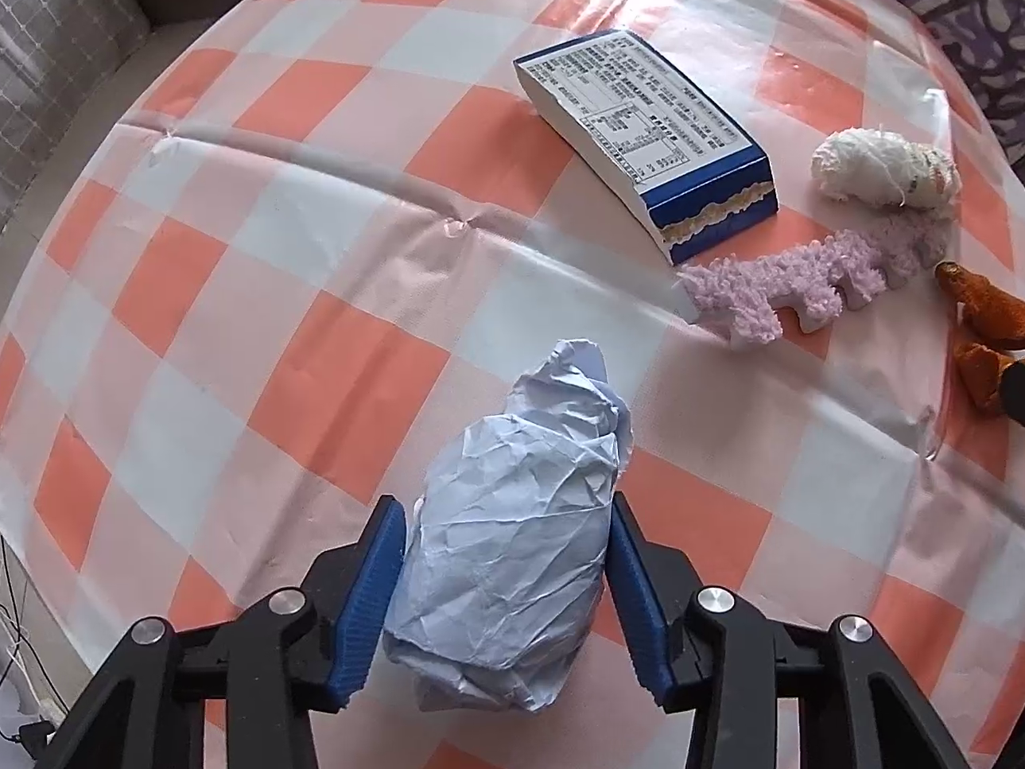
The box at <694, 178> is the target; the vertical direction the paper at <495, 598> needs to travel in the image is up.
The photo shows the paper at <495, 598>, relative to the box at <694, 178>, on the left.
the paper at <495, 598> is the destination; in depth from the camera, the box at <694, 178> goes closer
